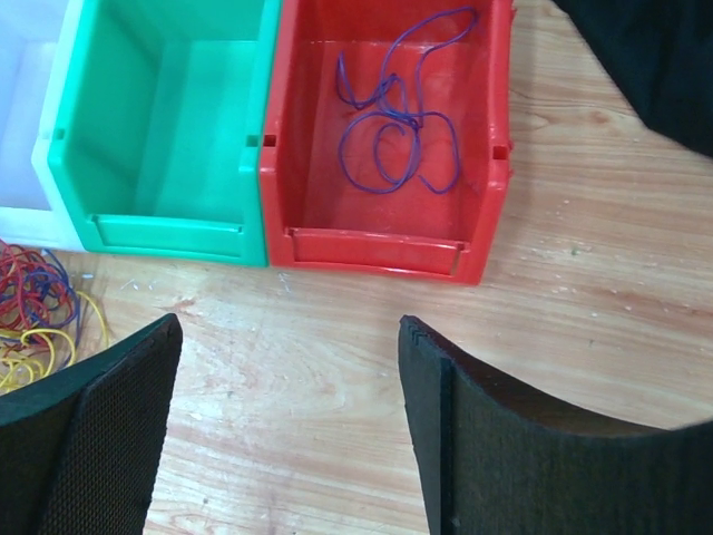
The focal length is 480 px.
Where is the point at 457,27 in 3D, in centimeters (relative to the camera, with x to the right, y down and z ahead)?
(6.4, -15.5, 31.4)

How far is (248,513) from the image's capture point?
0.283 m

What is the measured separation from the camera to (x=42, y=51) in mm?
351

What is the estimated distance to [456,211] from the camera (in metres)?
0.306

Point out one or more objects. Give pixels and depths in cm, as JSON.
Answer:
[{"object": "red bin", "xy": [482, 178], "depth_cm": 24.3}]

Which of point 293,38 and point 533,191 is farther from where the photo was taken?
point 533,191

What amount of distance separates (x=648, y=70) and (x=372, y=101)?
0.166 metres

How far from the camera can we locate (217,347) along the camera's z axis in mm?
303

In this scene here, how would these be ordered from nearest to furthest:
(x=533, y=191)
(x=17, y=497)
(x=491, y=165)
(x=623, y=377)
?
(x=17, y=497)
(x=491, y=165)
(x=623, y=377)
(x=533, y=191)

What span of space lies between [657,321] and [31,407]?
31.4 centimetres

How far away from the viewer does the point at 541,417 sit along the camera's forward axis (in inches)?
2.93

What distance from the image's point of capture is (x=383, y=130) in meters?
0.321

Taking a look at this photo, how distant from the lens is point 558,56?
1.068 feet

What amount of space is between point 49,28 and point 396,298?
12.79 inches

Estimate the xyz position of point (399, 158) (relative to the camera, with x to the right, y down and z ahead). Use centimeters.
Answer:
(2.7, -7.1, 31.6)

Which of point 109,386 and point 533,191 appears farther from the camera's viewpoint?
point 533,191

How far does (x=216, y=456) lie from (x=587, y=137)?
306mm

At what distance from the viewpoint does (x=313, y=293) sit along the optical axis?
0.306 meters
